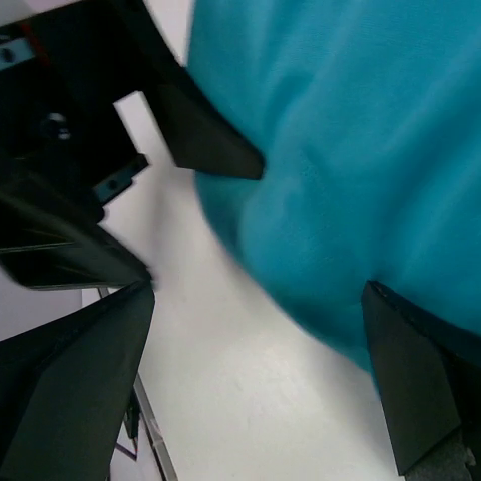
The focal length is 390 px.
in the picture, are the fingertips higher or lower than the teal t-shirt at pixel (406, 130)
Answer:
lower
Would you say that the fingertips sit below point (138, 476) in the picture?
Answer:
no
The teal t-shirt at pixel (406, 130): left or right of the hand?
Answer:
right
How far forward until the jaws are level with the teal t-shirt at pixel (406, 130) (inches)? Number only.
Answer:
0.9
